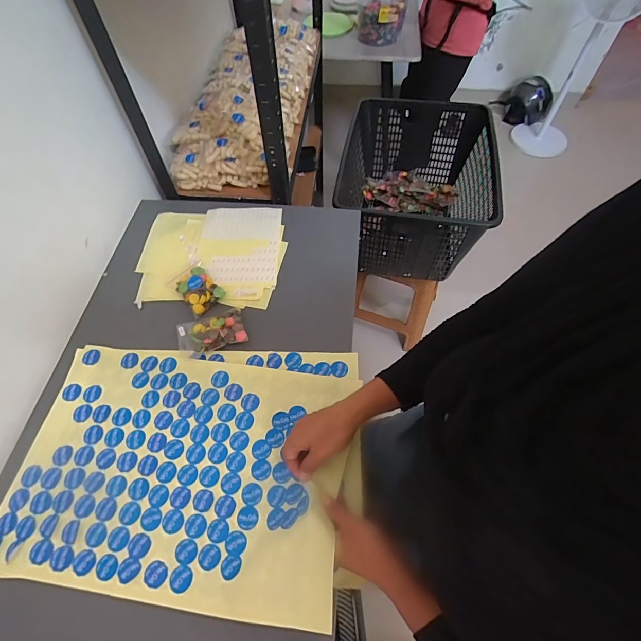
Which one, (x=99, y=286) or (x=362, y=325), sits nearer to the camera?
(x=99, y=286)

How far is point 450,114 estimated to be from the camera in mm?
1101

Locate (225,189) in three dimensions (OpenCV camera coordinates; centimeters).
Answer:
(-21.7, -30.0, 83.4)

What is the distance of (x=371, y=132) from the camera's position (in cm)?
117.2

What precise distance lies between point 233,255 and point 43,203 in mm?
304

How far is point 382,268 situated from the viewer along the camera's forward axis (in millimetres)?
1099

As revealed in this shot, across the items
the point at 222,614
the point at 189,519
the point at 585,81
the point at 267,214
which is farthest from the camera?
the point at 585,81

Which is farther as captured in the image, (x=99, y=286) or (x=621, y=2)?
(x=621, y=2)

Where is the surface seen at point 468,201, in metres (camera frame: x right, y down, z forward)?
(0.442, -0.355, 1.084)

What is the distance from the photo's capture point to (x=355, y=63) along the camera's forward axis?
1292mm

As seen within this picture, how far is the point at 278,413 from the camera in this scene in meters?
0.551

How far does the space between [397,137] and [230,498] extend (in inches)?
45.22

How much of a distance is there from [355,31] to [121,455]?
1.479 m

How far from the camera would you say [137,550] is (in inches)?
18.28

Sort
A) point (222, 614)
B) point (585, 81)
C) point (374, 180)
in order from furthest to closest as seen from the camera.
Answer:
point (585, 81), point (374, 180), point (222, 614)

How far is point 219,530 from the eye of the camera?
1.557 feet

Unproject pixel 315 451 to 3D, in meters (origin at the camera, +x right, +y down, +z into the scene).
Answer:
(-0.007, 0.163, 0.453)

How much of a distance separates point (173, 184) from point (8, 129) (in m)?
0.321

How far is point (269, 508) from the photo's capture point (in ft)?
1.600

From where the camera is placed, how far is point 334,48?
124.5 cm

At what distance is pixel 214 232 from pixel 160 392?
324mm

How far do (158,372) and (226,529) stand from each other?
0.261m

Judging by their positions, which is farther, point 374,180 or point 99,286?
point 374,180
